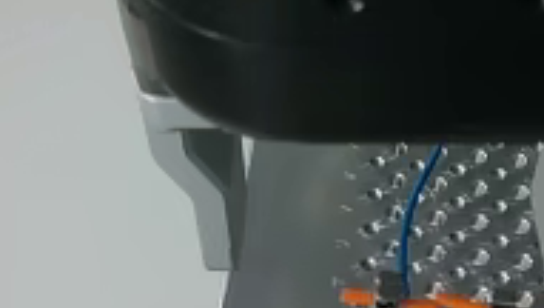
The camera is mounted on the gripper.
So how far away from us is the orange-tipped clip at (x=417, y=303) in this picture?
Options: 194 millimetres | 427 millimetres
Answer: 194 millimetres
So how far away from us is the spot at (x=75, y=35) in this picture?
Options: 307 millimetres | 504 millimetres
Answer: 504 millimetres
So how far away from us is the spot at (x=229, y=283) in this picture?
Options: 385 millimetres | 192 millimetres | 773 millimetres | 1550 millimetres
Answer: 385 millimetres
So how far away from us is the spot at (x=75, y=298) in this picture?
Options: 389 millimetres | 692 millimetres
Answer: 389 millimetres
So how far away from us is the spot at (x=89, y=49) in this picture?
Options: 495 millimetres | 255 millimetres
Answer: 495 millimetres
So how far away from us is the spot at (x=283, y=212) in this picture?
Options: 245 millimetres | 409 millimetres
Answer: 409 millimetres
